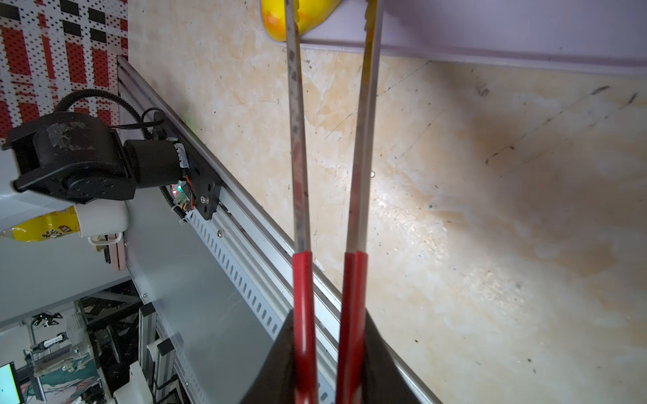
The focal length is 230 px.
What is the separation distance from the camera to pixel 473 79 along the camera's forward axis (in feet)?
0.420

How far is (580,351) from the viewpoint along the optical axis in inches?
4.74

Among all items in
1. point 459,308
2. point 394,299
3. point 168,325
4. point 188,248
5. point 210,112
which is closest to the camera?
point 459,308

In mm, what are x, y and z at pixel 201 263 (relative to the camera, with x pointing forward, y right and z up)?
(378, -213, -104)

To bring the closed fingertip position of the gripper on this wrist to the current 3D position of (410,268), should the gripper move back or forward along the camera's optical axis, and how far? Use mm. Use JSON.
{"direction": "forward", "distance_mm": 74}

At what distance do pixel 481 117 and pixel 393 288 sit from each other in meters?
0.127

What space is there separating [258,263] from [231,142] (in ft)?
0.471

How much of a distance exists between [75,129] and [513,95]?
37.7 cm

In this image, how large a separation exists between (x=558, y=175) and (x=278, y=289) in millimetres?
258

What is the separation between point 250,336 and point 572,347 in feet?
1.088

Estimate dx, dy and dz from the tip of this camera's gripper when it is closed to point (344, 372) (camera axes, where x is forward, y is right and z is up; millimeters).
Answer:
(-32, 6, 5)

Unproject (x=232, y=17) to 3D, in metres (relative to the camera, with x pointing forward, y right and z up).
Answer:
(0.239, -0.101, 0.179)

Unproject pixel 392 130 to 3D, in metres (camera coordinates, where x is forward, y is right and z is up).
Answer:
(0.160, 0.046, 0.044)

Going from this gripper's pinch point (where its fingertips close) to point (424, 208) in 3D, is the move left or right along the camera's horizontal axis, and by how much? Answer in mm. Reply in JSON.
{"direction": "right", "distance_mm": 67}

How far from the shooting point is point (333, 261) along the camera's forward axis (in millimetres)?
212

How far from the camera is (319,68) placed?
0.611 ft

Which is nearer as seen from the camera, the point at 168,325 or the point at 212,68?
the point at 212,68

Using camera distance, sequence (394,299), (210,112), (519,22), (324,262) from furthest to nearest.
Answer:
(210,112) > (324,262) > (394,299) > (519,22)

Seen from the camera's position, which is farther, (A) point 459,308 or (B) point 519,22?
(A) point 459,308

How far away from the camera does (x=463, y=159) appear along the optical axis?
138 mm

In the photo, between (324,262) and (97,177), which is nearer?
(324,262)

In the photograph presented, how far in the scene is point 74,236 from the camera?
62.9cm

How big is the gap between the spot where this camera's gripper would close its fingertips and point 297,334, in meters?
0.032

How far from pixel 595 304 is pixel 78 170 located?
0.414 meters

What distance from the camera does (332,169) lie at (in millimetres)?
196

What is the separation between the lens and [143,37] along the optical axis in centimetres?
37.6

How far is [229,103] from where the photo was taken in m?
0.267
